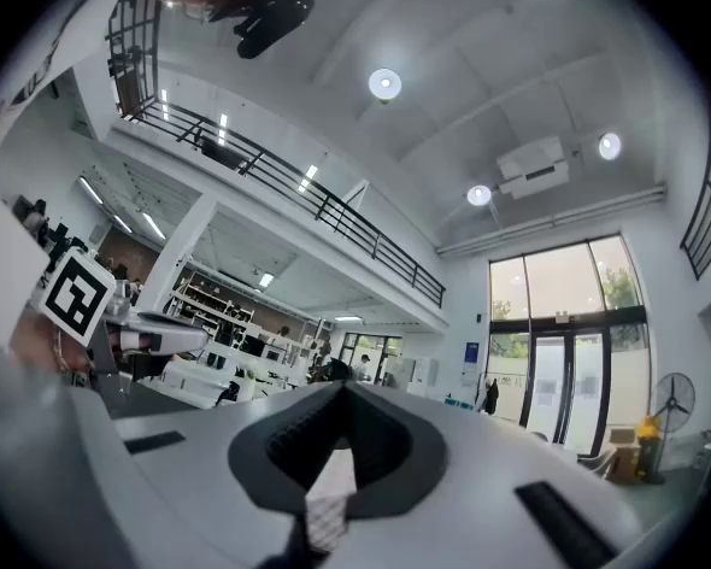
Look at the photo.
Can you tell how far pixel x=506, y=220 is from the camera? approximately 4.04 m
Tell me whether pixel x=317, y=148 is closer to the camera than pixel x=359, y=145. no
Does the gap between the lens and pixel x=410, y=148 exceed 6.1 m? no
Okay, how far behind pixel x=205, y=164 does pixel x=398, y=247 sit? approximately 2.28 m
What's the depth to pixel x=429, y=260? approximately 5.08 m
